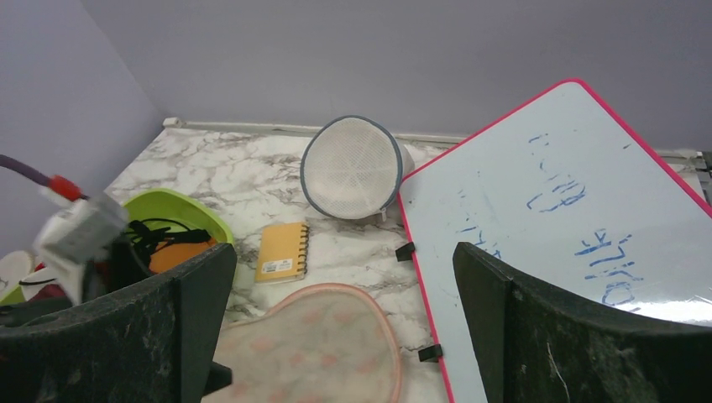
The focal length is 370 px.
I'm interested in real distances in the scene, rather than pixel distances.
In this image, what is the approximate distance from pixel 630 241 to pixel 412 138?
0.452 meters

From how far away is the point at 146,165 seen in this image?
0.835 metres

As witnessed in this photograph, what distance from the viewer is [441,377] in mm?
434

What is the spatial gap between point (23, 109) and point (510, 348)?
3.025 feet

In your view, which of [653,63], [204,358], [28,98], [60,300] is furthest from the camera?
[28,98]

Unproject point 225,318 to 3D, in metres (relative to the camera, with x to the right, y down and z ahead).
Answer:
(-0.199, 0.171, 0.541)

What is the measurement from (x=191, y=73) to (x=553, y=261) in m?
0.808

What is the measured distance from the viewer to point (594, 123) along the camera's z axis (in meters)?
0.432

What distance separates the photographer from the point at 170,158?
83.8 cm

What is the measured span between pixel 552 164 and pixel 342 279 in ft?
1.063

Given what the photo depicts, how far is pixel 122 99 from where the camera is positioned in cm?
86.2

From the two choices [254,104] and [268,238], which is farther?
[254,104]

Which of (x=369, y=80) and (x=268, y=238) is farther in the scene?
(x=369, y=80)

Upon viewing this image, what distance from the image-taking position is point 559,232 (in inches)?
15.71

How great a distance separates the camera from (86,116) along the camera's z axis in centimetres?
79.1

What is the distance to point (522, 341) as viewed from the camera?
89mm

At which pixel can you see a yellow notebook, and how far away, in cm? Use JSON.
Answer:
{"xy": [283, 250], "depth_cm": 58.9}

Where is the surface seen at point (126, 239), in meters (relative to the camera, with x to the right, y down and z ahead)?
(-0.205, 0.031, 0.318)
